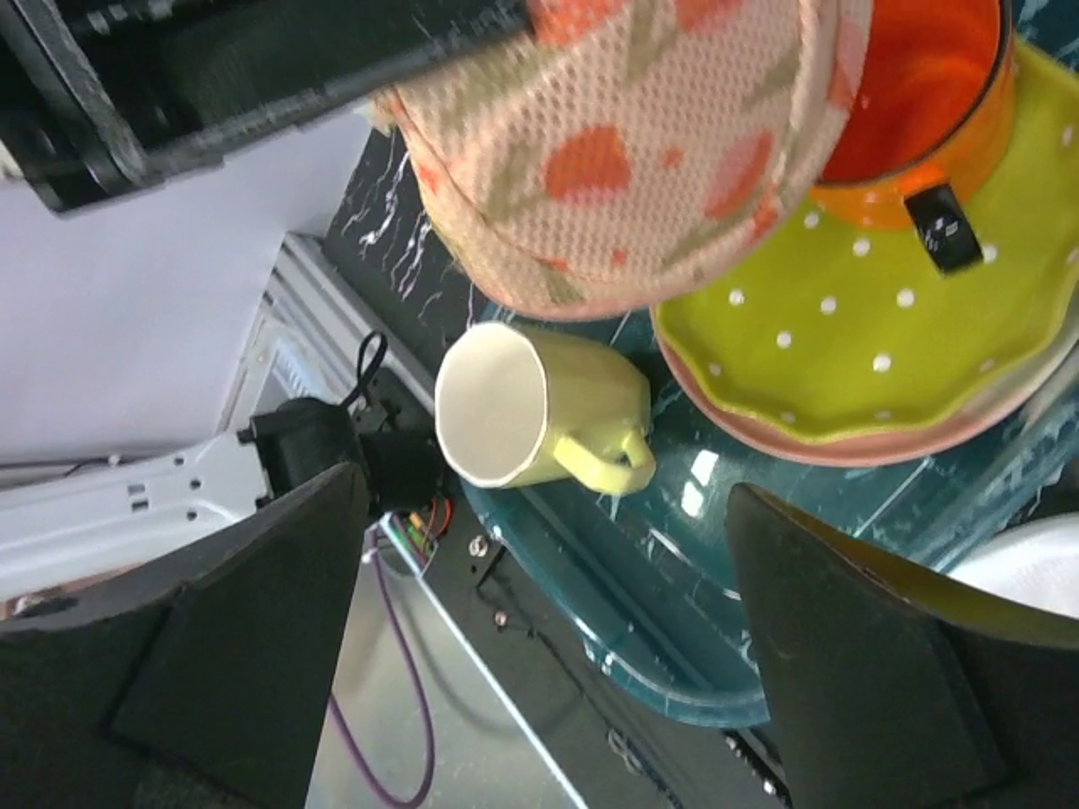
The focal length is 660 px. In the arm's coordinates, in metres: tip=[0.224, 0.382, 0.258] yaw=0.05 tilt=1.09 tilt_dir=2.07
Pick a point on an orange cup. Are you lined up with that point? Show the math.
Orange cup: pixel (912, 177)
Spot straight below the gripper: (847, 468)
Gap right in the image ≈ 0.054 m
Gap up in the image ≈ 0.102 m
Image right, in the arm's axes = (cos(yaw), sin(yaw)) = (cos(0.05), sin(0.05)) = (0.999, 0.050)
Image up, in the arm's axes = (-sin(yaw), cos(yaw)) = (-0.050, 0.999)
Move = gap right × image right + gap up × image up = 0.054 × (0.999, 0.050) + 0.102 × (-0.050, 0.999) = (0.049, 0.105) m
New position = tip + move = (0.224, 0.382) + (0.049, 0.105) = (0.273, 0.487) m
Length of the move = √(0.049² + 0.105²) = 0.116 m
Lined up (within 0.02 m)? 0.116 ≥ 0.02, so no
